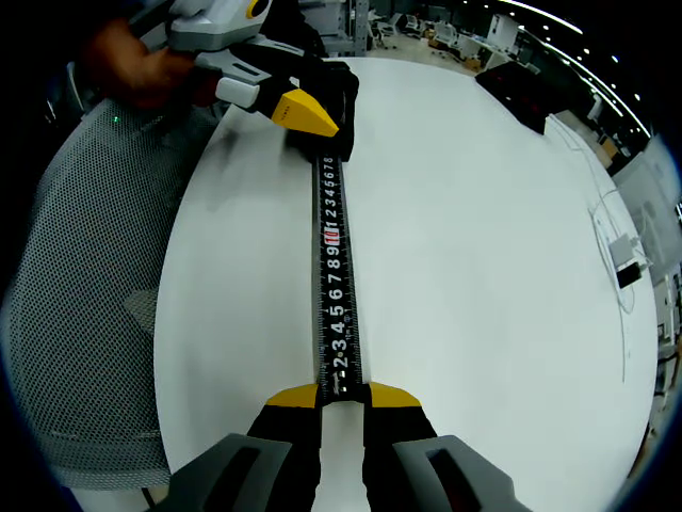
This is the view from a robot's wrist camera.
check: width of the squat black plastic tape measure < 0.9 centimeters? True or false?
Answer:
false
